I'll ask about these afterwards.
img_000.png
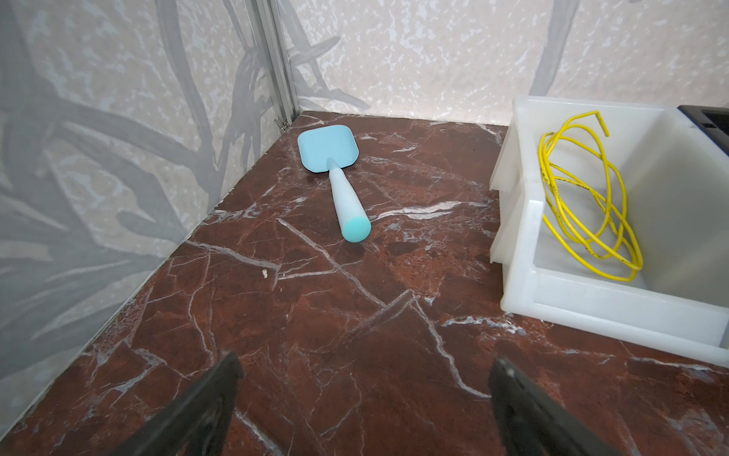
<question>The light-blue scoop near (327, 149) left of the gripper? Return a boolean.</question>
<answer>true</answer>
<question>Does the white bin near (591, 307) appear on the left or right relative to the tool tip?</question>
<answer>right</answer>
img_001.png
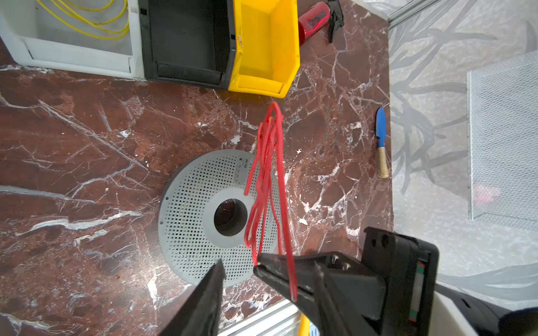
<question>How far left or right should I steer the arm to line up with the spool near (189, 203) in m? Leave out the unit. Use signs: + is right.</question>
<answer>-0.107</answer>
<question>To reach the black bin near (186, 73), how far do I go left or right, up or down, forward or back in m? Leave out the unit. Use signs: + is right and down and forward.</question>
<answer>-0.119, -0.079, 0.254</answer>
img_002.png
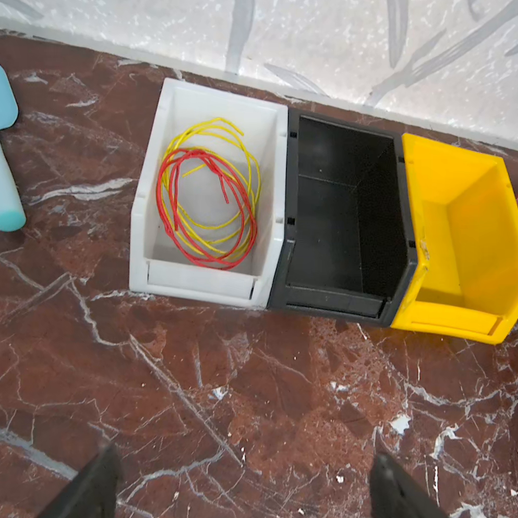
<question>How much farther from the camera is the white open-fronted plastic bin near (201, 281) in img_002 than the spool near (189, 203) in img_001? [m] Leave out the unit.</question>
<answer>0.040</answer>
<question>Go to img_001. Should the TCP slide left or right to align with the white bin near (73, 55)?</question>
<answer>left</answer>
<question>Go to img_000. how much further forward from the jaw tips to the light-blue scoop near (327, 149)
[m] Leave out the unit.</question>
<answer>0.264</answer>
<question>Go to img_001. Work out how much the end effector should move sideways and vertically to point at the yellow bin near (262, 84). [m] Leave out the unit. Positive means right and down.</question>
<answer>-0.006, -0.060</answer>
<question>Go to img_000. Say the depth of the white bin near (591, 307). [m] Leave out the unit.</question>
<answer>0.147</answer>
